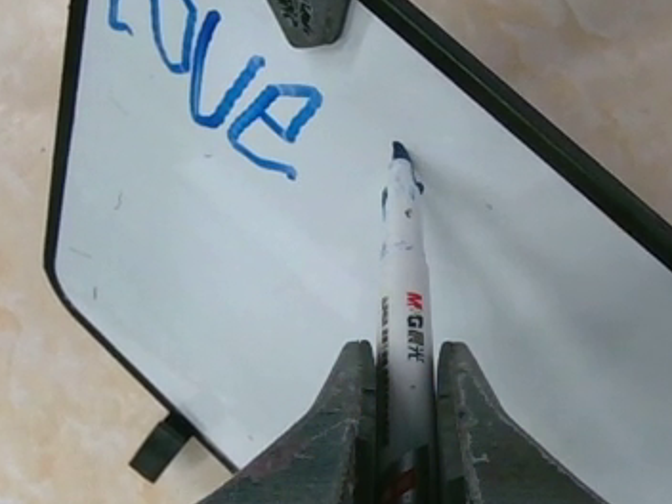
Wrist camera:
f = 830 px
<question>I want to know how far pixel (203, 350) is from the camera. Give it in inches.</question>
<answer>11.4</answer>
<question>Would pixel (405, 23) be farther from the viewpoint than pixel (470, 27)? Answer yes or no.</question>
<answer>no</answer>
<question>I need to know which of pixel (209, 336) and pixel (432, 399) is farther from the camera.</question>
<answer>pixel (209, 336)</answer>
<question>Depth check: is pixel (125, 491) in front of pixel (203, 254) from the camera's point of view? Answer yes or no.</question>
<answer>no</answer>
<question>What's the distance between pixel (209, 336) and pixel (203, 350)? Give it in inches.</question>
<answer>0.4</answer>
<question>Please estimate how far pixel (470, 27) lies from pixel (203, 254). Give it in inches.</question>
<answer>6.2</answer>
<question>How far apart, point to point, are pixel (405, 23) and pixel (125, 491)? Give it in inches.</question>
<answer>10.2</answer>
